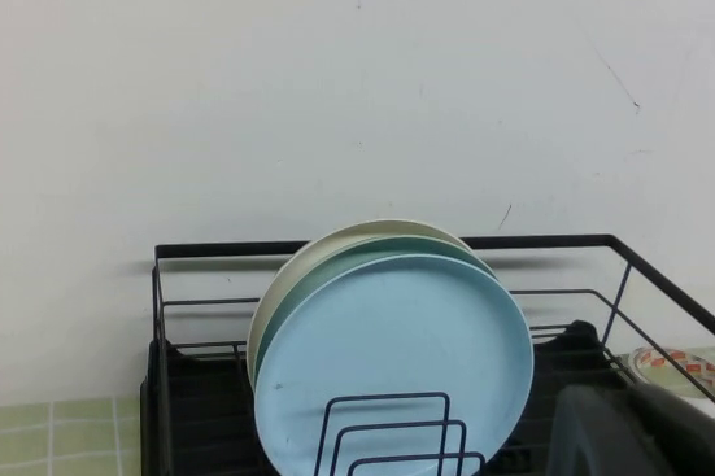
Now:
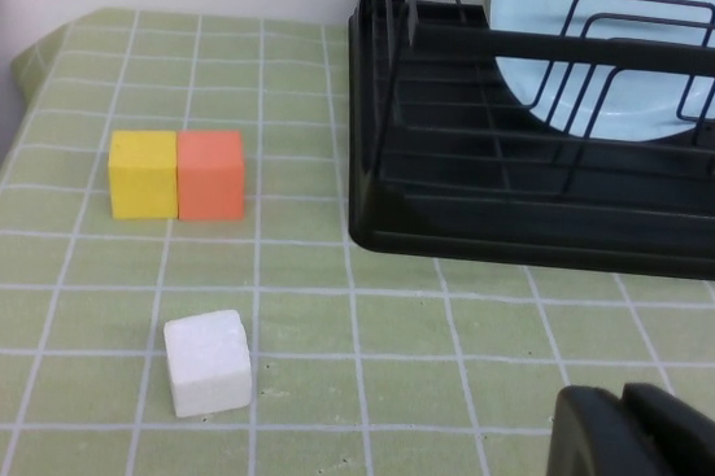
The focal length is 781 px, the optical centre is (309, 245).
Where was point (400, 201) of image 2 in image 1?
out of view
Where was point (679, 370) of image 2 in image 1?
out of view
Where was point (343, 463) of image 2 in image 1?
out of view
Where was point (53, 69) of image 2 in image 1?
out of view
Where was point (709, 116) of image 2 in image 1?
[464, 471]
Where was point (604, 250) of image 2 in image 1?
out of view
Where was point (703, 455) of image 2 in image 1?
on the gripper
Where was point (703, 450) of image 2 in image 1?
on the gripper
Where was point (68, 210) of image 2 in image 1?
out of view
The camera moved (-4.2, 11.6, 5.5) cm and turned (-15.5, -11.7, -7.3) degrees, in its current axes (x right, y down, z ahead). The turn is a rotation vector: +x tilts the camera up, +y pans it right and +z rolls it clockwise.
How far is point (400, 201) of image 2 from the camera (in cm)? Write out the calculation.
Match in image 1: out of view, so can't triangulate
Estimated depth ~ 42.9 cm
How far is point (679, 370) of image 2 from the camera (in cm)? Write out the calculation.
Match in image 1: out of view, so can't triangulate
Estimated depth ~ 39.0 cm
